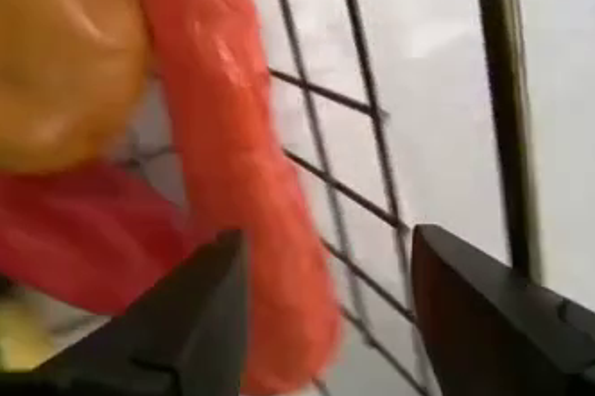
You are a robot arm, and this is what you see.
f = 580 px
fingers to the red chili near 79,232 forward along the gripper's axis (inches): 2.2
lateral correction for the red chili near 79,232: left
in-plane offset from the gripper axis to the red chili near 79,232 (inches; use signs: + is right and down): [-2.7, 1.0]
